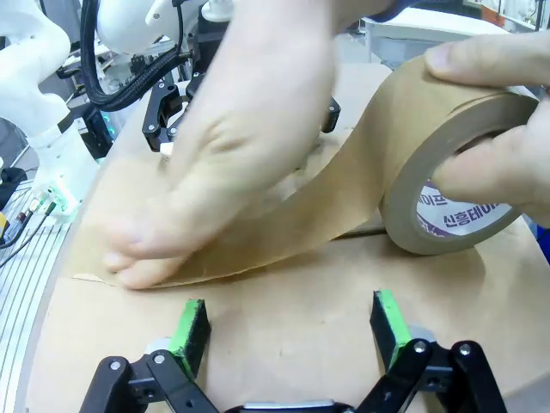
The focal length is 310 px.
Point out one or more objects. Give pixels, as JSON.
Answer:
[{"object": "tape roll", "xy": [447, 199]}]

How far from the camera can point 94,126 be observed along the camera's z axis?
1572 mm

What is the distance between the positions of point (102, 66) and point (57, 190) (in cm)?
160.5

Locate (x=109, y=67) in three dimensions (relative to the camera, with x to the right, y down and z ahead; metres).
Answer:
(-1.120, -0.985, 1.727)

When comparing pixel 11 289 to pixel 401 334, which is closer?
pixel 401 334

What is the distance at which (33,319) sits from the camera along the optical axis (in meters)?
0.41

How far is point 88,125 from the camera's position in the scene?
151.6 centimetres

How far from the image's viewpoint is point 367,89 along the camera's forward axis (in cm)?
58.2

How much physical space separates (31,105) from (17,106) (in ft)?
0.10

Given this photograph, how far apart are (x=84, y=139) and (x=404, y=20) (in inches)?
72.05

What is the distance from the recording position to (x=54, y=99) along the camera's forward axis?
0.46 metres

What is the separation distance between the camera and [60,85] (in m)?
2.82

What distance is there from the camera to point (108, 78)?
174.7 cm

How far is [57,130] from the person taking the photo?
0.49 meters

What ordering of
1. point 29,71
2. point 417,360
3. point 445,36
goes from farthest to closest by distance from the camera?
point 445,36
point 29,71
point 417,360

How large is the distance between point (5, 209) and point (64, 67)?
164.3cm

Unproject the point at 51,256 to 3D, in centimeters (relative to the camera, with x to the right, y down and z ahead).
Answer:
(-46.0, 8.8, 52.0)
